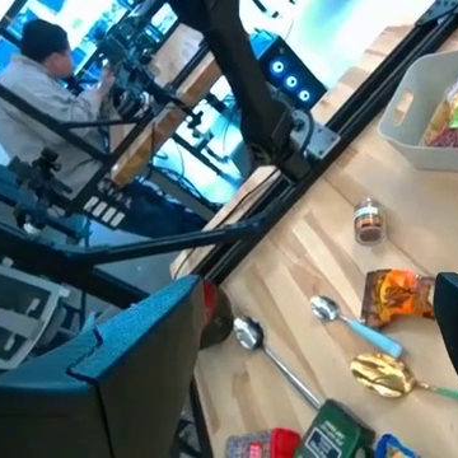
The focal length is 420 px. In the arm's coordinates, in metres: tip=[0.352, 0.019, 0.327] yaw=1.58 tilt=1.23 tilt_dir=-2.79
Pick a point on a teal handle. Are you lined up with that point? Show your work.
Teal handle: at (383, 342)
Where the gripper would land if it went straight down: right of the image
Error right in the image ≈ -0.165 m
Error up in the image ≈ 0.154 m
Image right, in the arm's axes = (cos(yaw), sin(yaw)) = (cos(1.58), sin(1.58)) = (-0.009, 1.000)
Image up, in the arm's axes = (-sin(yaw), cos(yaw)) = (-1.000, -0.009)
Move = error right × image right + error up × image up = -0.165 × (-0.009, 1.000) + 0.154 × (-1.000, -0.009) = (-0.153, -0.166) m
New position = tip + move = (0.352, 0.019) + (-0.153, -0.166) = (0.199, -0.147) m
Distance to move = √((-0.153)² + (-0.166)²) = 0.226 m
Lined up (within 0.02 m)? 0.226 ≥ 0.02, so no
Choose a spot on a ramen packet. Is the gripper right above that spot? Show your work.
Ramen packet: at (397, 288)
Where the gripper would land if it went straight down: right of the image
Error right in the image ≈ -0.133 m
Error up in the image ≈ 0.209 m
Image right, in the arm's axes = (cos(yaw), sin(yaw)) = (cos(1.58), sin(1.58)) = (-0.009, 1.000)
Image up, in the arm's axes = (-sin(yaw), cos(yaw)) = (-1.000, -0.009)
Move = error right × image right + error up × image up = -0.133 × (-0.009, 1.000) + 0.209 × (-1.000, -0.009) = (-0.208, -0.135) m
New position = tip + move = (0.352, 0.019) + (-0.208, -0.135) = (0.144, -0.116) m
Distance to move = √((-0.208)² + (-0.135)²) = 0.248 m
Lined up (within 0.02 m)? 0.248 ≥ 0.02, so no
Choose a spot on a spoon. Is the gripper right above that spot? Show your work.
Spoon: at (323, 305)
Where the gripper would land if it went straight down: right of the image
Error right in the image ≈ -0.239 m
Error up in the image ≈ 0.227 m
Image right, in the arm's axes = (cos(yaw), sin(yaw)) = (cos(1.58), sin(1.58)) = (-0.009, 1.000)
Image up, in the arm's axes = (-sin(yaw), cos(yaw)) = (-1.000, -0.009)
Move = error right × image right + error up × image up = -0.239 × (-0.009, 1.000) + 0.227 × (-1.000, -0.009) = (-0.225, -0.241) m
New position = tip + move = (0.352, 0.019) + (-0.225, -0.241) = (0.127, -0.222) m
Distance to move = √((-0.225)² + (-0.241)²) = 0.330 m
Lined up (within 0.02 m)? 0.330 ≥ 0.02, so no
